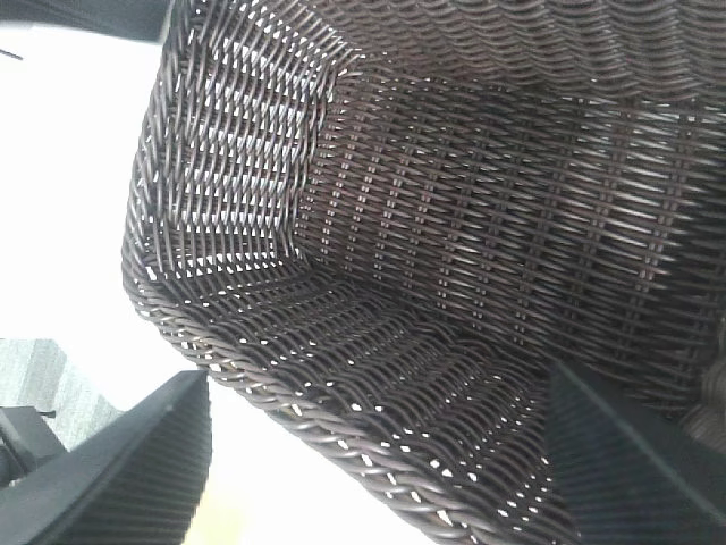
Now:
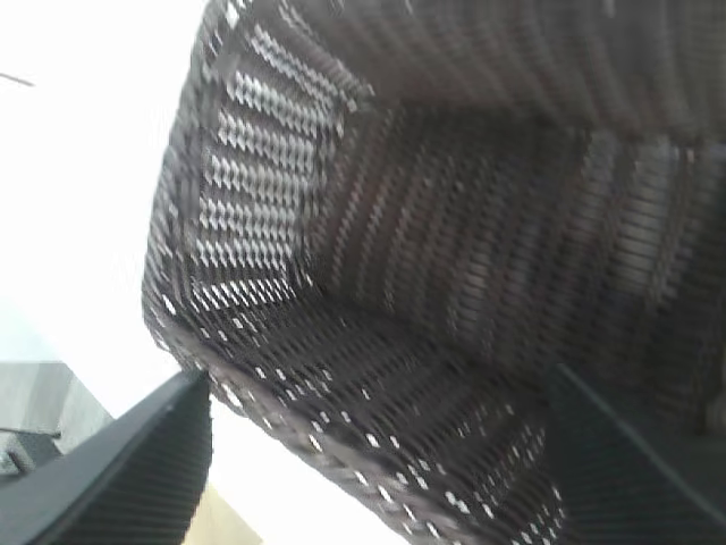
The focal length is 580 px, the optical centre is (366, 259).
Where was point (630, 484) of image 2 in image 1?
on the gripper
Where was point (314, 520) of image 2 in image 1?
[308, 500]
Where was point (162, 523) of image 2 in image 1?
on the gripper
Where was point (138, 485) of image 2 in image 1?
on the gripper
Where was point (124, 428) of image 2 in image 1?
on the gripper
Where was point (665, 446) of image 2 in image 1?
on the gripper
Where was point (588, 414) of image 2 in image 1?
on the gripper
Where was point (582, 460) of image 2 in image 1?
on the gripper
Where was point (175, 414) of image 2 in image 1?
on the gripper
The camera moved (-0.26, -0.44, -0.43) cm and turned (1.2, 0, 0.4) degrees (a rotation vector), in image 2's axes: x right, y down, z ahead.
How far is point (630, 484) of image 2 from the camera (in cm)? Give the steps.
In image 1: it moves with the camera, so can't triangulate
Estimated depth ≈ 8.7 cm
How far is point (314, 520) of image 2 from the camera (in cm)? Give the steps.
In image 1: (308, 500)
Lens distortion: small
Without the rotation = (308, 500) rotated by (-1.2, 0, -0.4) degrees = (309, 515)
Parallax in x = 309 - 314 = -5 px, too small to triangulate
Estimated depth ≈ 32.1 cm
